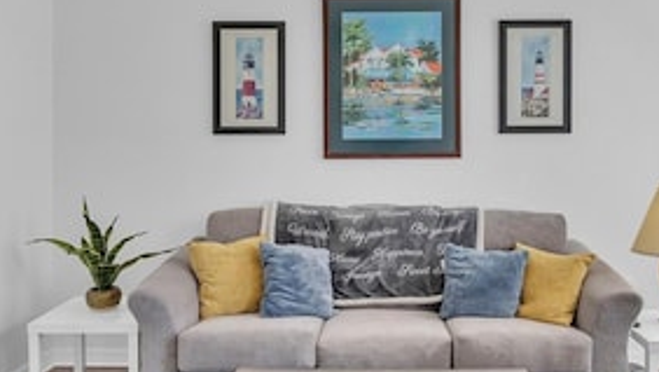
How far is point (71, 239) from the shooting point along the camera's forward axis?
404 cm

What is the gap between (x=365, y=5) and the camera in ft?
12.3

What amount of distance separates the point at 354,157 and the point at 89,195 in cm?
148

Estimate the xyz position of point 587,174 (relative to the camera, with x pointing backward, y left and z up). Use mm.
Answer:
(-3759, -1440, 67)

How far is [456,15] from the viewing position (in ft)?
12.2

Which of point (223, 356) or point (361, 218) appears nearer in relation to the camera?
point (223, 356)

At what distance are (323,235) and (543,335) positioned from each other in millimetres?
1172

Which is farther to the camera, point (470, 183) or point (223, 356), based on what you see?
point (470, 183)

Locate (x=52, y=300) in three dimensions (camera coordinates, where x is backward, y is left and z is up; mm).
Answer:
(-4042, 1514, -623)

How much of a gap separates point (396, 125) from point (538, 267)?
1126 mm

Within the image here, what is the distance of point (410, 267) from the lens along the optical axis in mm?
3436

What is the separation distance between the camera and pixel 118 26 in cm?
392

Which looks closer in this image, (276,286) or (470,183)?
(276,286)

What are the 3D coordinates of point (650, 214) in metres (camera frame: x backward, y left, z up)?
(-3.09, -1.48, -0.13)

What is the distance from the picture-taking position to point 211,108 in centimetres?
390

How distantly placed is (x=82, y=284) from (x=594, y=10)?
3.23 meters

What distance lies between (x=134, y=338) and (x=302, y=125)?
140cm

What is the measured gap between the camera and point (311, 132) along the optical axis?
3867mm

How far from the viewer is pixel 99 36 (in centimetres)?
393

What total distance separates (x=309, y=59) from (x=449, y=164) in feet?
3.18

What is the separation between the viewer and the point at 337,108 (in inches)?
150
